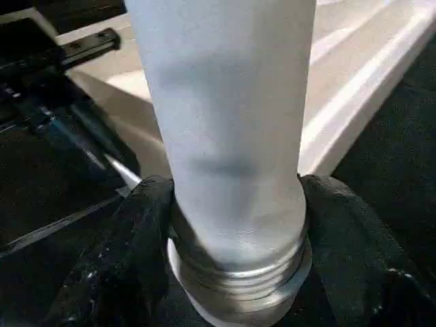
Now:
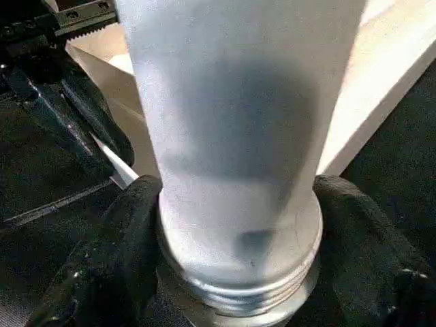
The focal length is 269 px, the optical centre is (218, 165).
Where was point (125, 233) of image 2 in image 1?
on the gripper
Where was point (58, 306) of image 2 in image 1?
on the gripper
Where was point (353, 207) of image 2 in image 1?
on the gripper
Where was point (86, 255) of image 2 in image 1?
on the gripper
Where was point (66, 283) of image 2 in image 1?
on the gripper
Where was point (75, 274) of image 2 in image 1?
on the gripper
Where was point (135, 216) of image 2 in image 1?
on the gripper
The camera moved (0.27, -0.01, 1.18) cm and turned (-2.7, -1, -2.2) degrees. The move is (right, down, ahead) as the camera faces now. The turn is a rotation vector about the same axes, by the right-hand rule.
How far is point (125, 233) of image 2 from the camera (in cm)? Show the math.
Same point in image 1: it moves with the camera, so can't triangulate
Estimated depth ≈ 6.6 cm
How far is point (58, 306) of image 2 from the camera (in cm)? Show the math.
Same point in image 1: it moves with the camera, so can't triangulate
Estimated depth ≈ 5.1 cm
